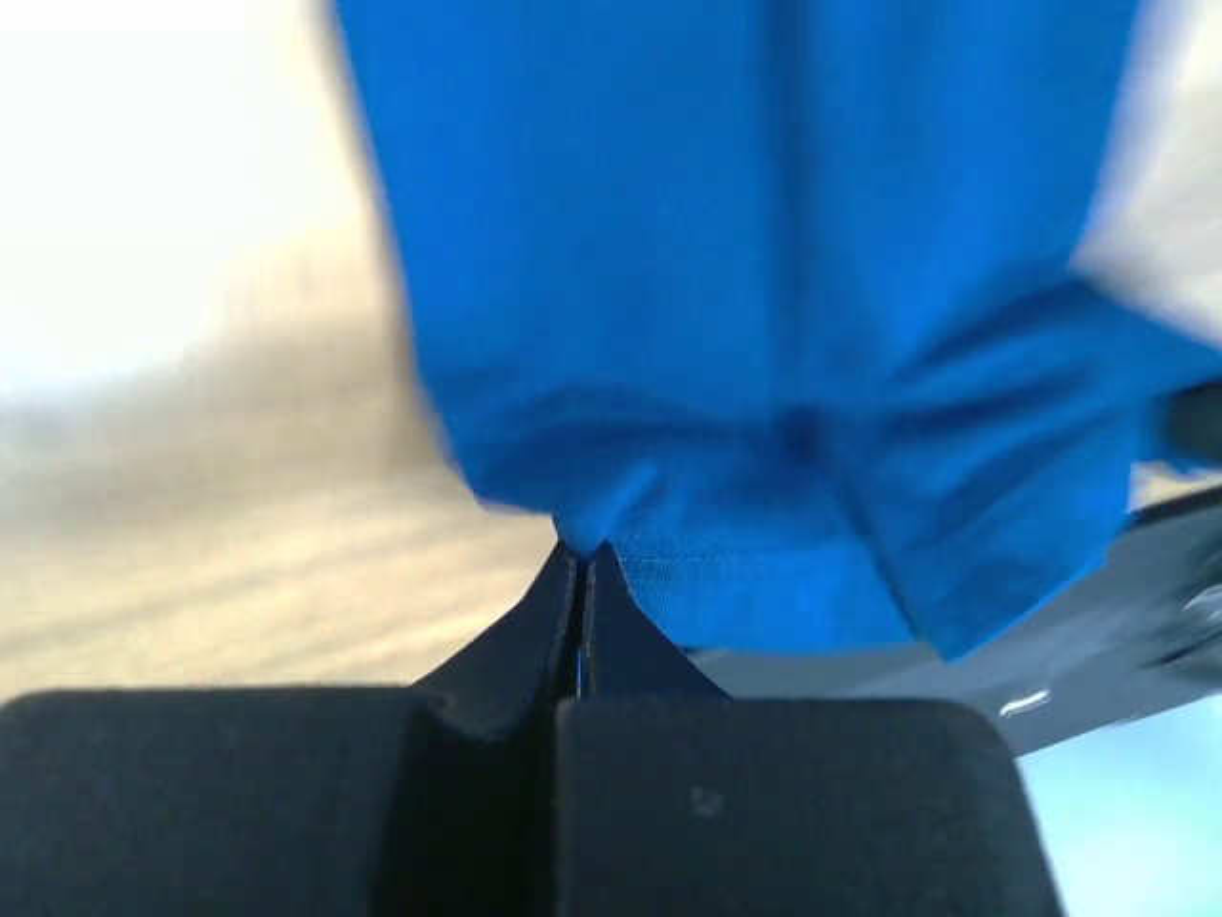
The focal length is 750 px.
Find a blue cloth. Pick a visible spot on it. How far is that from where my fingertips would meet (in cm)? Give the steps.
Where the fingertips would meet: pixel (583, 562), depth ≈ 14.9 cm
Blue cloth: pixel (757, 323), depth ≈ 16.7 cm
Ahead = object depth - fingertip depth = 16.7 - 14.9 = 1.8 cm
Right of the fingertips ≈ 3.8 cm
Down from the fingertips ≈ -5.1 cm
Straight-line distance = √(ahead² + right² + down²) = √(1.8² + 3.8² + (-5.1)²) = 6.6 cm
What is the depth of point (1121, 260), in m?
0.214
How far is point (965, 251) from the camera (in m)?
0.170
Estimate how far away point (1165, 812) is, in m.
0.440
